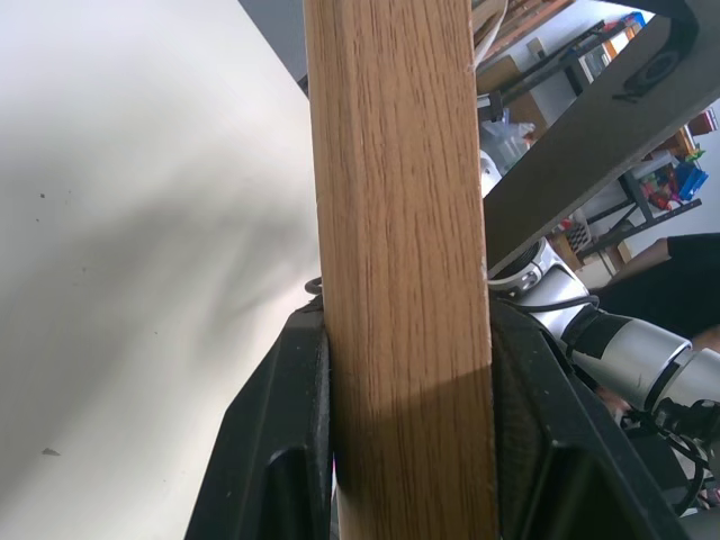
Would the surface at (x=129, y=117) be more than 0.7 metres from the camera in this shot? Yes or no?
no
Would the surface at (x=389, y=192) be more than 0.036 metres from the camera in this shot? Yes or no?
yes
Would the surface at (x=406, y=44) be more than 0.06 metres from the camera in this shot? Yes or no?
yes
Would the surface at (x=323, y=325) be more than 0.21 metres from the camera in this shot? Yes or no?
no
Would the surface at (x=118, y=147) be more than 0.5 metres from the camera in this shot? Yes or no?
no
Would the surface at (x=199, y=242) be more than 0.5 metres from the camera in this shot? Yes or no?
no
